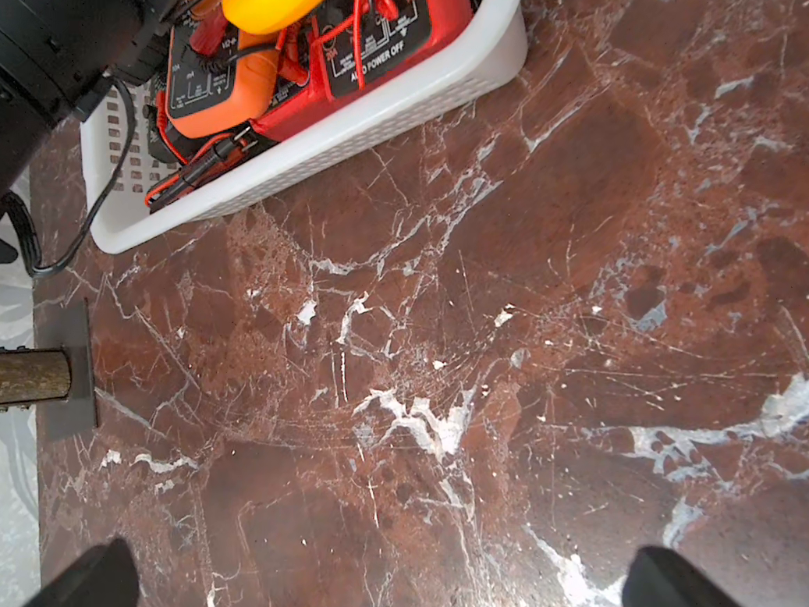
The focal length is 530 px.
From the fingertips, the distance to the basket at (484,55) comes to 6.6 inches.
